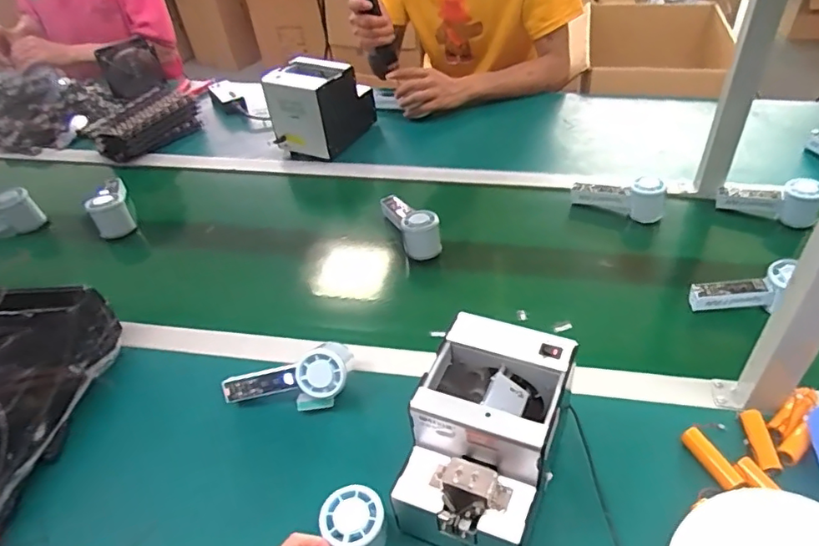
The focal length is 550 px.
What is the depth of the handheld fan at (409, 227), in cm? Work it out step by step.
Edges: (392, 195), (429, 261)
Physical size: about 12.1 cm
Size in pixels = sqrt((429 - 392)^2 + (261 - 195)^2) = 76 px
Distance from the camera = focal length * physical size / size in pixels = 550 * 12.1 / 76 = 87.6 cm
